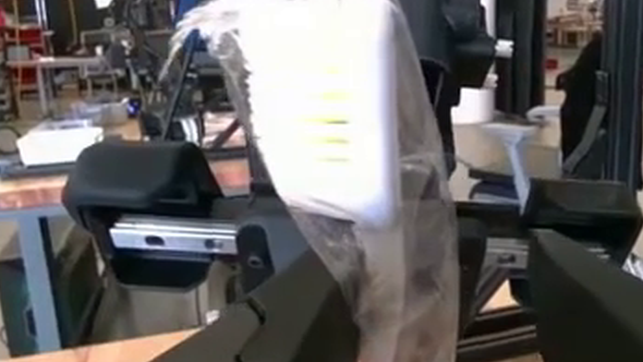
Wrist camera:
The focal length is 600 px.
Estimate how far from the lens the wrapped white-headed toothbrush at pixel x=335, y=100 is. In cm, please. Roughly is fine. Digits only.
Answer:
7
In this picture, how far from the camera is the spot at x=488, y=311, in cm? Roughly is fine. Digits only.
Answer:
68
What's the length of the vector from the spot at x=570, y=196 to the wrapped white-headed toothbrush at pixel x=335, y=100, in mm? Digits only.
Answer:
148
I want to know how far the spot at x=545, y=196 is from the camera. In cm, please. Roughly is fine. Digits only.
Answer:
19
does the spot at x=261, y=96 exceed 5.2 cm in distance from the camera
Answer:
Yep.
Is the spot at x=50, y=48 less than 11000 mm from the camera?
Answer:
Yep.
